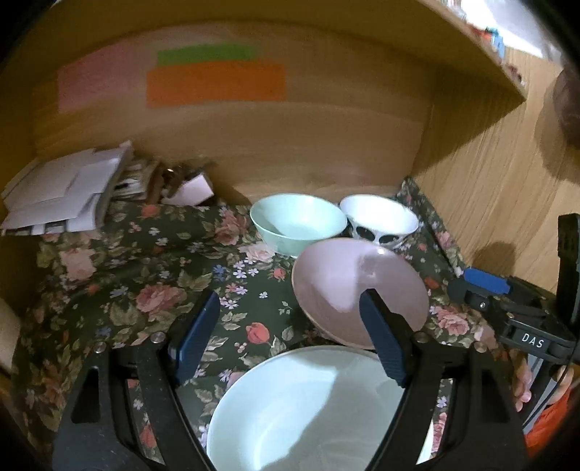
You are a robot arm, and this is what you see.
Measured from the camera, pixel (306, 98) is 30.3 centimeters away.
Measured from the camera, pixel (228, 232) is 32.2 centimeters away.
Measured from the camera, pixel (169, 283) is 25.7 centimeters away.
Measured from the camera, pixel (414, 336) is 6.9 centimeters away.
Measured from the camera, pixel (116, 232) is 20.4 centimeters away.
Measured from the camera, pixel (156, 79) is 21.6 centimeters away.
